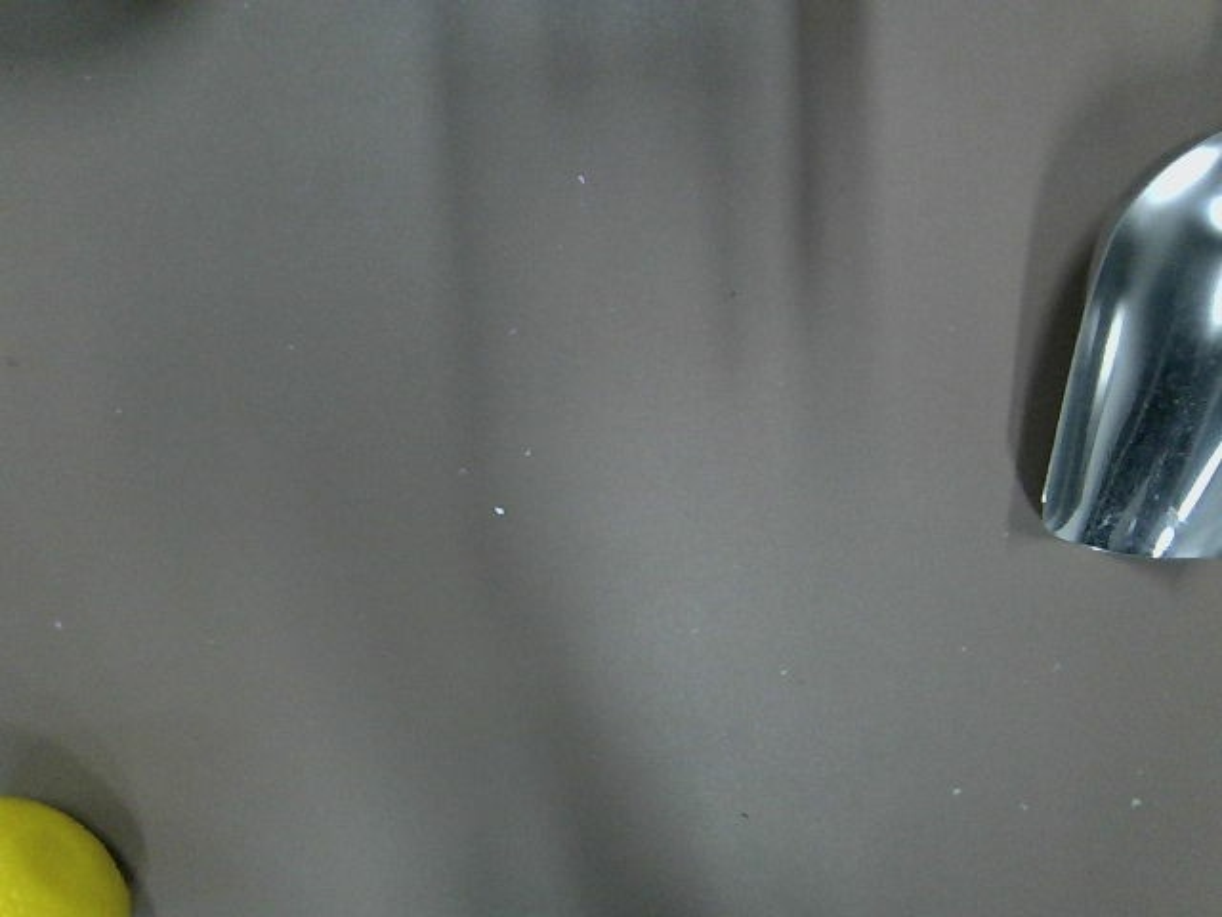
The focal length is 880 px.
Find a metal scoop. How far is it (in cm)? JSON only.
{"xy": [1135, 482], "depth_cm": 30.2}
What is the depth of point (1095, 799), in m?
0.335
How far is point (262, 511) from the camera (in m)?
0.318
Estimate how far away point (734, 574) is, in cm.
32.2
